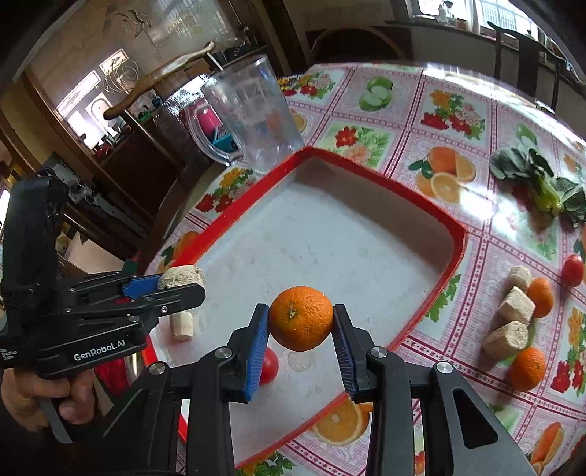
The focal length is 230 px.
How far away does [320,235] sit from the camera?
21.8cm

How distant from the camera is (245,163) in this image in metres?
0.33

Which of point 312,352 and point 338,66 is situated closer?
point 312,352

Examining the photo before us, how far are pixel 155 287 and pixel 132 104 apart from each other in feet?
4.27

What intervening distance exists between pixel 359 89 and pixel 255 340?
375mm

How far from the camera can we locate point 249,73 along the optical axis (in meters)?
0.16

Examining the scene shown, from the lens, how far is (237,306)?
208 mm

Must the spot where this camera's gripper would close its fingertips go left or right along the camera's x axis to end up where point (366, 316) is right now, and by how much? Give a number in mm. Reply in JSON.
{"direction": "right", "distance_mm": 53}

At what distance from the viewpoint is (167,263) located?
0.27m

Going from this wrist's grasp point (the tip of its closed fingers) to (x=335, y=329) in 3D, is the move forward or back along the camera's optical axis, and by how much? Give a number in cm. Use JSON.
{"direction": "back", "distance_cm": 2.7}

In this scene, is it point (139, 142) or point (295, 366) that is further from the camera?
point (139, 142)

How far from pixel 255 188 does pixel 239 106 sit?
3.71 inches

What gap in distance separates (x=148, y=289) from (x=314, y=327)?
5.70 inches

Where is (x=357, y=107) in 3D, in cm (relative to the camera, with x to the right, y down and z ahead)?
(8.9, -22.0, 28.1)

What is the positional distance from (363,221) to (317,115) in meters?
0.21

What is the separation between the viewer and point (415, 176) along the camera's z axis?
219 millimetres

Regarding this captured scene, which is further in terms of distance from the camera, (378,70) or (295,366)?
(378,70)

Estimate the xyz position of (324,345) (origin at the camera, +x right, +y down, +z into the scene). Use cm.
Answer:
(2.0, 7.5, 16.8)

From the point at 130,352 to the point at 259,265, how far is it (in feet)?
0.50

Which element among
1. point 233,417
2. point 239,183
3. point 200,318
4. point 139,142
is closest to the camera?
point 233,417

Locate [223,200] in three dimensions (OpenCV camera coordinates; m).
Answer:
(-0.105, -0.073, 0.295)

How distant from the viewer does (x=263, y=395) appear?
0.16 meters

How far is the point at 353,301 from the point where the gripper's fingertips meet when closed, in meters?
0.07

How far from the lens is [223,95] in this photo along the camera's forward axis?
17.3cm

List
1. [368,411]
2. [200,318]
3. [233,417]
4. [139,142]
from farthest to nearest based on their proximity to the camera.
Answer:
[139,142], [200,318], [233,417], [368,411]

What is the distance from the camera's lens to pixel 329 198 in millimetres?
235

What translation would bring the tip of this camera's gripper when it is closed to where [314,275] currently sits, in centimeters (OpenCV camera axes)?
(1.3, -1.6, 7.1)
